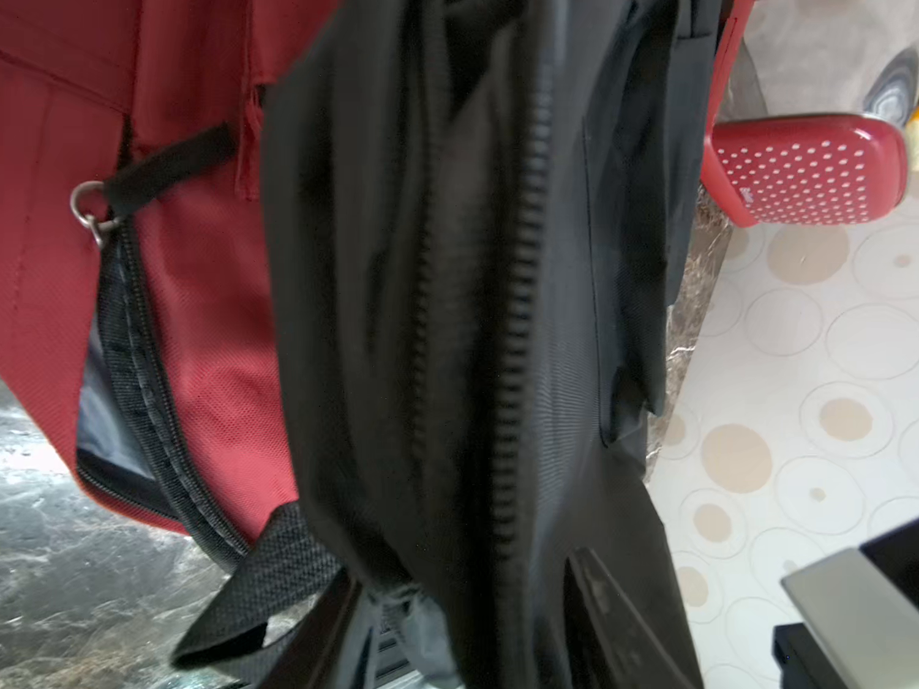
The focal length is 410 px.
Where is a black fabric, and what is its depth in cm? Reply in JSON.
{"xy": [178, 161], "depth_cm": 13.5}
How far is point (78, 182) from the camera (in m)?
0.119
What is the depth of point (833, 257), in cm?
64.7
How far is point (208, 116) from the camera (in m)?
0.144
